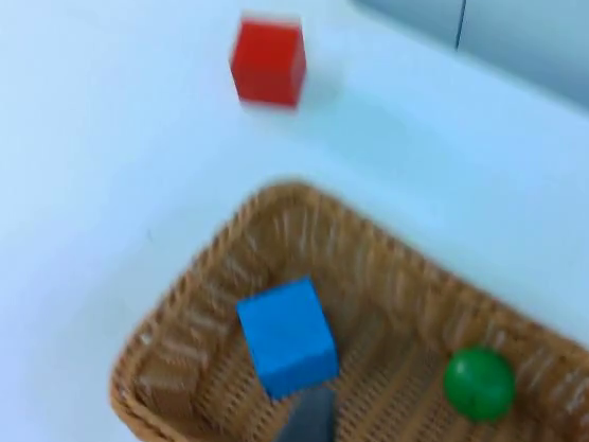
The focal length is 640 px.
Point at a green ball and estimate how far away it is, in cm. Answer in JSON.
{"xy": [479, 383], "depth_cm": 39.2}
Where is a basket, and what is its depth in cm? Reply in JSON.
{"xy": [159, 343], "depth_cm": 40.1}
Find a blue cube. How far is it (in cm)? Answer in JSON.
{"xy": [286, 335], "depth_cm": 39.0}
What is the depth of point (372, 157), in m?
0.52
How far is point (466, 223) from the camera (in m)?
0.49
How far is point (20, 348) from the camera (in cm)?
46.2
